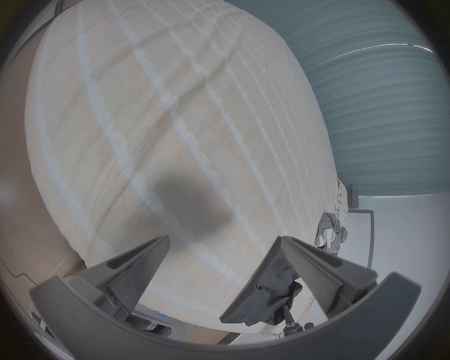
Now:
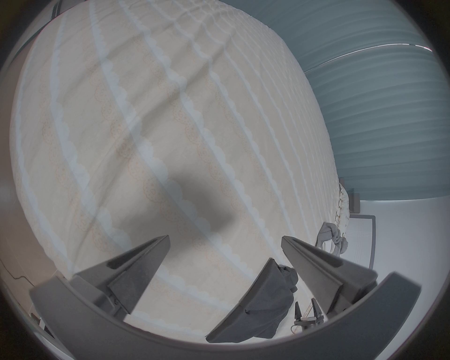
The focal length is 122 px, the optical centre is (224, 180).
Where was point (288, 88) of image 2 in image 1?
[289, 85]
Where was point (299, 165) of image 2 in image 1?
[301, 154]
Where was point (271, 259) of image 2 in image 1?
[279, 237]
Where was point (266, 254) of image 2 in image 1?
[276, 231]
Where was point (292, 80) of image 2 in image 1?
[293, 78]
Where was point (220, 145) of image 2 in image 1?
[238, 128]
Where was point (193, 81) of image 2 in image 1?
[214, 74]
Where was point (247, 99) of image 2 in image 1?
[256, 92]
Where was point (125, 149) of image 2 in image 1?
[162, 122]
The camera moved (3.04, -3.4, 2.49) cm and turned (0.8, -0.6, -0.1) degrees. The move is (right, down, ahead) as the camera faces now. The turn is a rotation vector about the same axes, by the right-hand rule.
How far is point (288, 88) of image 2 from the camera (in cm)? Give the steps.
Same point in image 1: (289, 85)
Lens distortion: too large to triangulate
Estimated depth ≈ 35.0 cm
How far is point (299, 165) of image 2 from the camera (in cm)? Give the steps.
Same point in image 1: (301, 154)
Lens distortion: too large to triangulate
Estimated depth ≈ 32.5 cm
